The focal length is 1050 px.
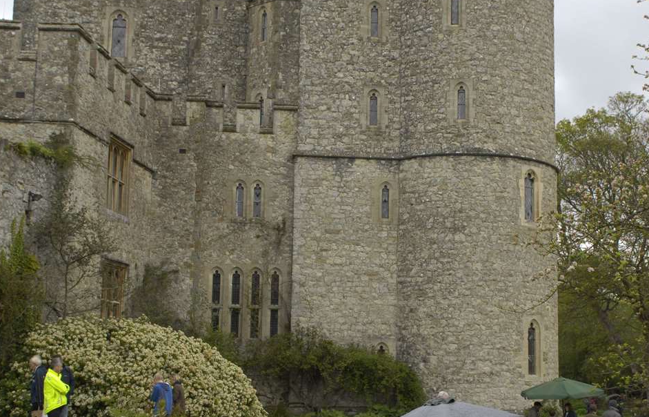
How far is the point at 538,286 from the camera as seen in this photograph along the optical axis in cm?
2230

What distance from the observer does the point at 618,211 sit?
1012cm

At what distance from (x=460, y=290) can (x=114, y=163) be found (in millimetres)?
7425

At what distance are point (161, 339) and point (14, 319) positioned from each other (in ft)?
7.93

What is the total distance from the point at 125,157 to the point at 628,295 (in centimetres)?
1154

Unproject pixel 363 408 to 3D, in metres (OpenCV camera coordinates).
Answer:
(0.82, 4.16, 21.98)

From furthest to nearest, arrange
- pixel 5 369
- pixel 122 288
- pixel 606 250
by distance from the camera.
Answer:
pixel 122 288 → pixel 5 369 → pixel 606 250

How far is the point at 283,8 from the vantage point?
25179 millimetres

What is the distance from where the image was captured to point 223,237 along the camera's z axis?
76.8ft

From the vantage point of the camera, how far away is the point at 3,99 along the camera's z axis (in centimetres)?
1820

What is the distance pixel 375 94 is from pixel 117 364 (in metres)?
9.54

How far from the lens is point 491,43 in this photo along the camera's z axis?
73.6 ft

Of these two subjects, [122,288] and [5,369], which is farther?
[122,288]

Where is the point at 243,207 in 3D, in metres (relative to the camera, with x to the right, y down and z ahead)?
(-1.77, -0.02, 23.47)

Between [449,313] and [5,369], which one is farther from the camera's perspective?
[449,313]

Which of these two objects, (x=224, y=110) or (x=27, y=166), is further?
(x=224, y=110)

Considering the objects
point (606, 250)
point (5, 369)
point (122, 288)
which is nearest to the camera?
point (606, 250)

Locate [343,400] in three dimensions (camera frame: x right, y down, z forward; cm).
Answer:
(40, 403, 2217)

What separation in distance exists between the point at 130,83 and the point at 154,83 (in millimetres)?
4807

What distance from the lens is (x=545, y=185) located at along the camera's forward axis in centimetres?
2268

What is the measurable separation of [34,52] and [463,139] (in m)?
8.85

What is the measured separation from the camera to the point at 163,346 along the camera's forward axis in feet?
56.9

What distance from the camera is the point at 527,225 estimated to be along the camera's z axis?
22.2 metres
